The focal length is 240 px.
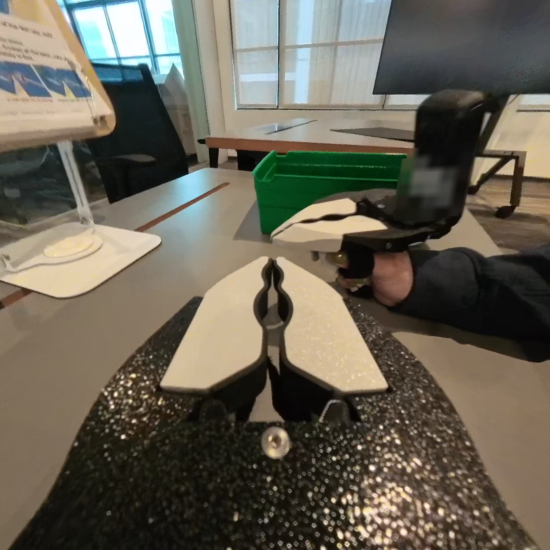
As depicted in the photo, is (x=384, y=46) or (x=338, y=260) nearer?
(x=338, y=260)

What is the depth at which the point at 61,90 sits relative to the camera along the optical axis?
0.319m

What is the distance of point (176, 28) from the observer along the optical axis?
319.5 cm

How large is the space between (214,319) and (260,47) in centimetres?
468.0

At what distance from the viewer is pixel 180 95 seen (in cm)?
356.6

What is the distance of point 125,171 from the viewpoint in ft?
2.805

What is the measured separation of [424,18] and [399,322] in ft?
9.246

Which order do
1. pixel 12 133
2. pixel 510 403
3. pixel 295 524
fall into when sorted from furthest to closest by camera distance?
pixel 12 133 → pixel 510 403 → pixel 295 524

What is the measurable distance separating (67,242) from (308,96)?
4.180 m

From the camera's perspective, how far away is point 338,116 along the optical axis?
3.508 meters

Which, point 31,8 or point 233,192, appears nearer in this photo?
point 31,8

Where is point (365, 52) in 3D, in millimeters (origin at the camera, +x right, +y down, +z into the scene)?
(1154, -2860, 3106)

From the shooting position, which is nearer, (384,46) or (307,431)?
(307,431)

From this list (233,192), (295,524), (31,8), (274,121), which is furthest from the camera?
(274,121)

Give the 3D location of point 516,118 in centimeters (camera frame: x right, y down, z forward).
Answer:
(283.7, -185.0, 286.6)

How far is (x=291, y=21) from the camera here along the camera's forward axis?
10.432 feet

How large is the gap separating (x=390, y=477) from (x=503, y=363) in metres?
0.257

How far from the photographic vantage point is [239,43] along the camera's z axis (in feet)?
11.415

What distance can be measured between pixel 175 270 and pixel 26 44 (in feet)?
1.064

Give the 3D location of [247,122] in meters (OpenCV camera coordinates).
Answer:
(-0.460, -2.489, 3.915)

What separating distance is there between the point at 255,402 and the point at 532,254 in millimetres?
290

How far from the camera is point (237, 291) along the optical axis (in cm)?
9.9

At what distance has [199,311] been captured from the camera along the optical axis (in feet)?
0.291
